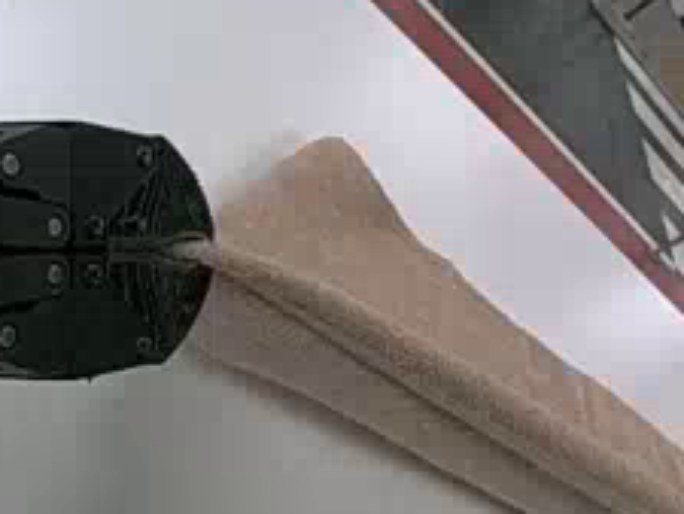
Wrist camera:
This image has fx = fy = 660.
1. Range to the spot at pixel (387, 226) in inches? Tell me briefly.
The depth is 18.8 inches.
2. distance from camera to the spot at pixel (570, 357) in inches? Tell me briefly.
23.3 inches from the camera.
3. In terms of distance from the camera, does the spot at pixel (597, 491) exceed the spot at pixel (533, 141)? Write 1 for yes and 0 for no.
0
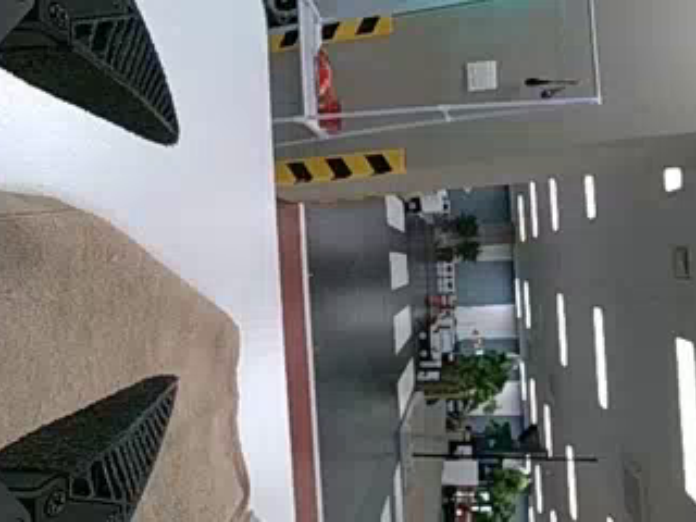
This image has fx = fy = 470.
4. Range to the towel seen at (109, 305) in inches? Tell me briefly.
The depth is 12.1 inches.
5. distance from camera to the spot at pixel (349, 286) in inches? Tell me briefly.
169.9 inches from the camera.
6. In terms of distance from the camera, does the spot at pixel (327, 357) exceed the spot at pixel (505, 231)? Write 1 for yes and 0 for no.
0
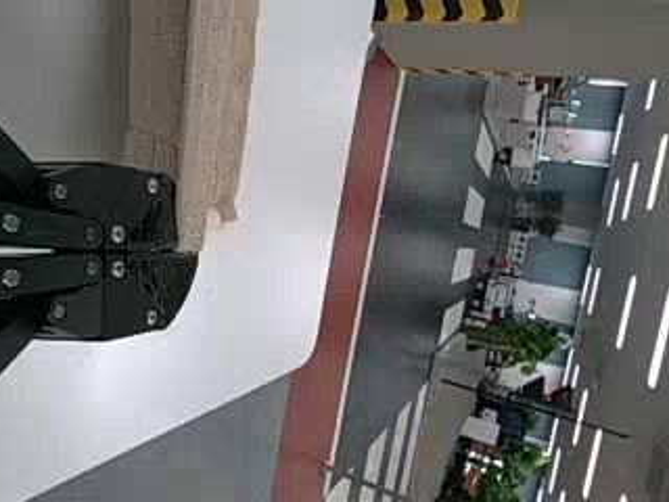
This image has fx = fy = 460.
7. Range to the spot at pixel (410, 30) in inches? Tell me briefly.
The depth is 94.7 inches.
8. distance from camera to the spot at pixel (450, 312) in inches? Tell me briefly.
274.1 inches from the camera.
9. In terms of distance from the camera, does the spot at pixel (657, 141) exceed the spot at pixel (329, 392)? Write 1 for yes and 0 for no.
1
